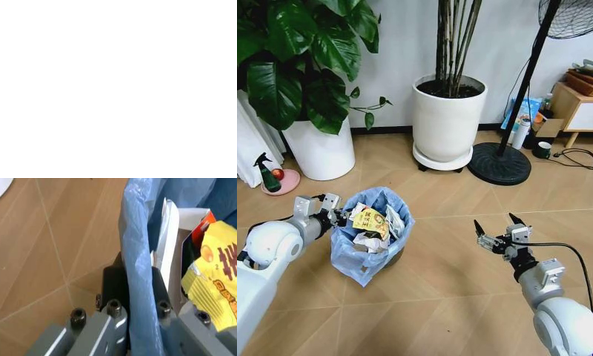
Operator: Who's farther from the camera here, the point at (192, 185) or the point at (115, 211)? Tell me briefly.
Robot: The point at (115, 211) is the more distant one.
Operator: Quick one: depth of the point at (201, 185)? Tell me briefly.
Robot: About 191 mm from the camera.
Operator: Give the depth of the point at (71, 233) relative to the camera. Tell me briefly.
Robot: I'd say 566 mm.
